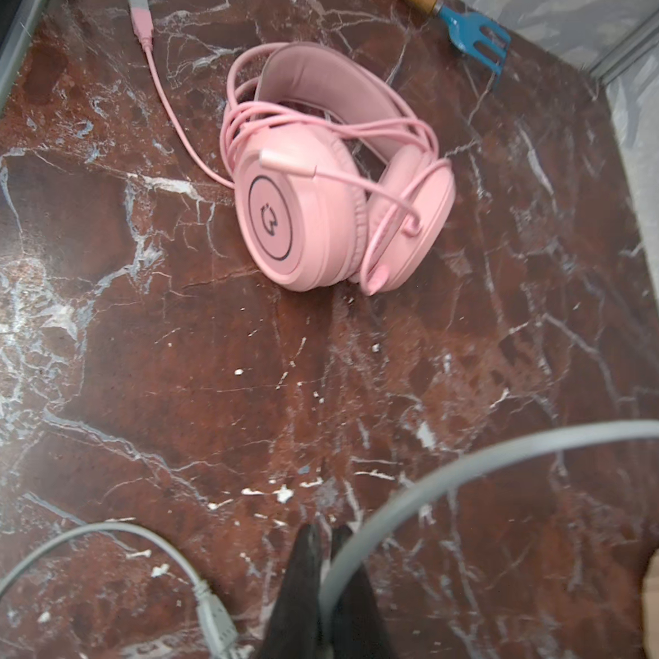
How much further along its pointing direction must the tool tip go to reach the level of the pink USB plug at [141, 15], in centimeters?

about 32.5 cm

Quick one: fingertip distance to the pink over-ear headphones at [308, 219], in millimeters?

about 164 mm

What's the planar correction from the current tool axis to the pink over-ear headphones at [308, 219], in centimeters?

left 0.4 cm / up 4.0 cm

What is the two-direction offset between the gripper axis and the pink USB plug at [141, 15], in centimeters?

left 14.2 cm / up 16.0 cm

